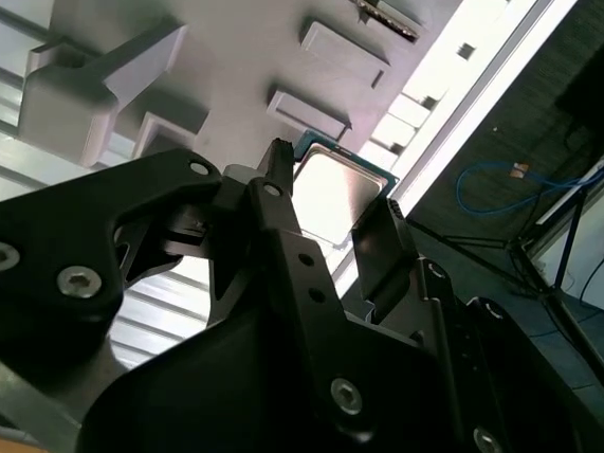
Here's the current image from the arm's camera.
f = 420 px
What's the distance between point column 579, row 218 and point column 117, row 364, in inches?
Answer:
50.8 in.
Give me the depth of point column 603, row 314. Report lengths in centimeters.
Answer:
160.1 cm.
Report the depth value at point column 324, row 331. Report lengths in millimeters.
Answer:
73 mm.
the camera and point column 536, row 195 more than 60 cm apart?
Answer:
Yep.
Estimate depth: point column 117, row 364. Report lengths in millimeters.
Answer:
68 mm.
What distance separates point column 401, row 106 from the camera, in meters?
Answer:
0.294 m.
